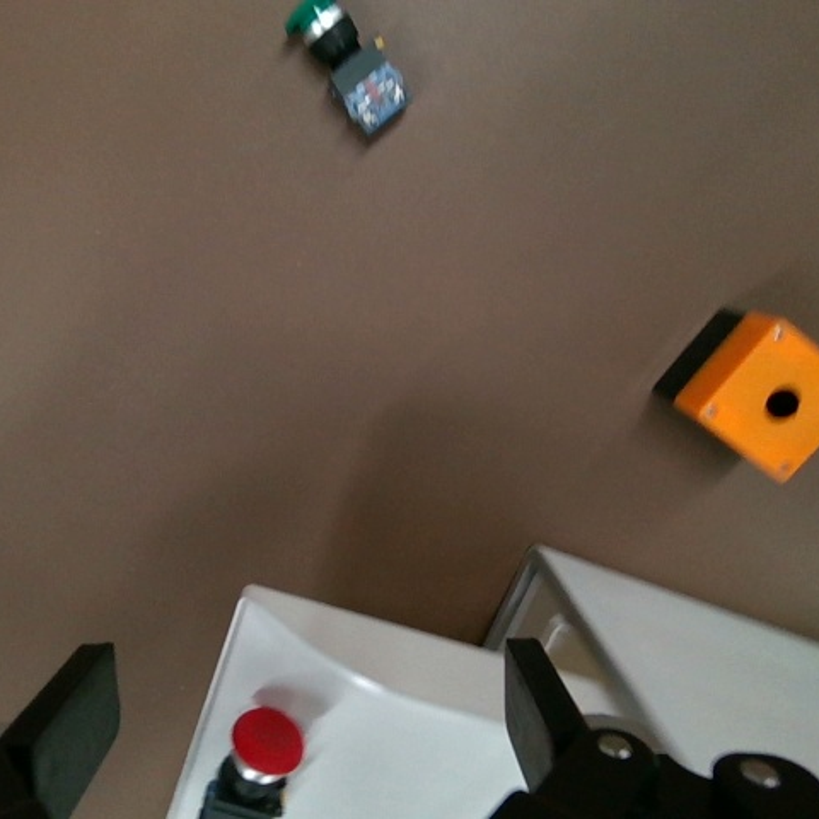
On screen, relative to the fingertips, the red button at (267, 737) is lower.
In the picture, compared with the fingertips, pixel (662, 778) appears lower.
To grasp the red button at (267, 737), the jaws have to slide left.
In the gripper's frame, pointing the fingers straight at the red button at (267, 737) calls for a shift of 3 cm to the left and 12 cm down.
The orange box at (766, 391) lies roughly 36 cm from the fingertips.
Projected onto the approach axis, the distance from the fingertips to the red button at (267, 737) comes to 16 cm.
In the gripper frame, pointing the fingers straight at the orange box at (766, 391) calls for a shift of 26 cm to the right and 4 cm up.
